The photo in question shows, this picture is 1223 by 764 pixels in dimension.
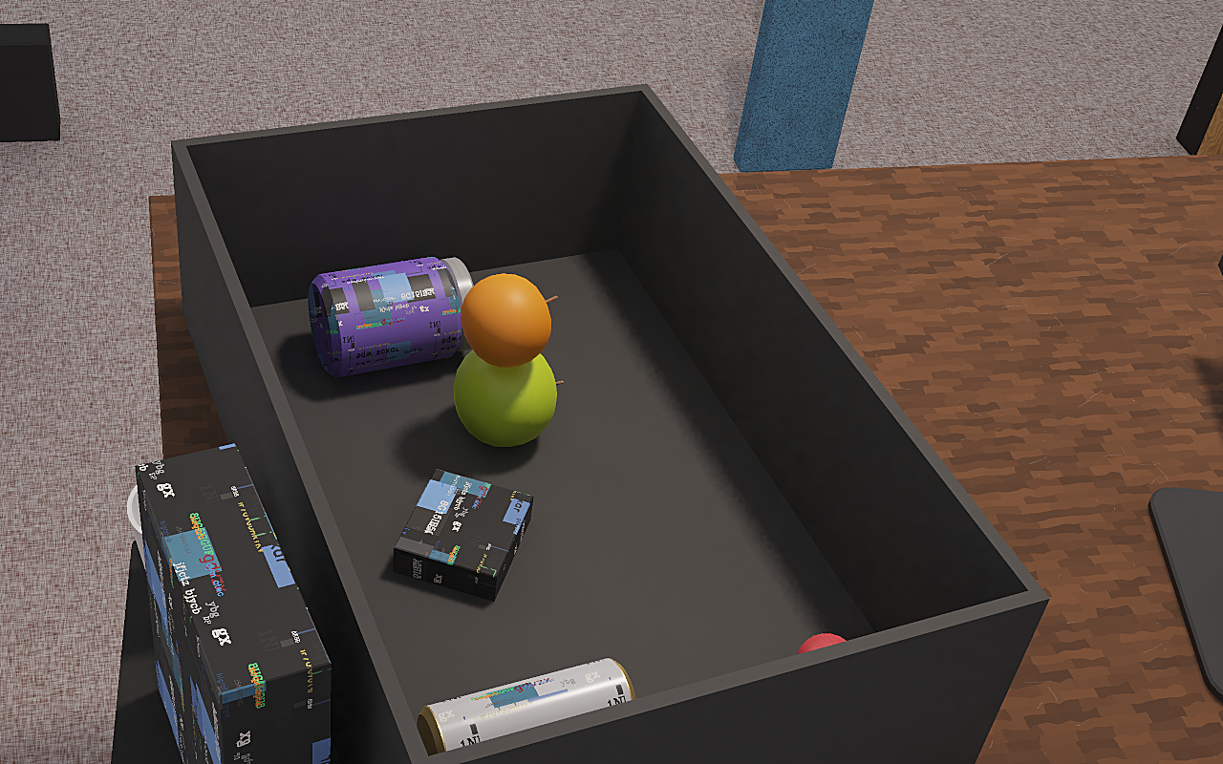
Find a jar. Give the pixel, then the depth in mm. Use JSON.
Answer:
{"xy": [388, 314], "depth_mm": 1247}

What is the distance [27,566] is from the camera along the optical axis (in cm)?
228.2

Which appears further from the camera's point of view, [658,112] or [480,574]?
[658,112]

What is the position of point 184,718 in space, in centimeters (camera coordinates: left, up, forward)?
(25.3, -20.0, 95.0)

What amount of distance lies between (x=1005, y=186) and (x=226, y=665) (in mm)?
1065

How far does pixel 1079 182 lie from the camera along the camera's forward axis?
1651mm

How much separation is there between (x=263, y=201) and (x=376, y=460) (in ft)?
0.761

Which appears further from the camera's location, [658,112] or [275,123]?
[275,123]

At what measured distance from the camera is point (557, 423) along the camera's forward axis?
4.197 ft

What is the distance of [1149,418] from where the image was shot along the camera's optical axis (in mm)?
1378

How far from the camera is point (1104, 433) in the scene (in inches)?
53.41

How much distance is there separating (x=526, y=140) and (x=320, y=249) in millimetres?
194

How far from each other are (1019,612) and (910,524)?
133mm

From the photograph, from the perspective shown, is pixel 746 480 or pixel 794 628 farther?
pixel 746 480

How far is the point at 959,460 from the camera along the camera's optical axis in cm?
130.8

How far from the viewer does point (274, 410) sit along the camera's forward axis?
1.012 meters

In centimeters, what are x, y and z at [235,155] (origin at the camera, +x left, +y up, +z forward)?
(29.0, 17.5, 123.7)

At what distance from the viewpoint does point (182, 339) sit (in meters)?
1.305
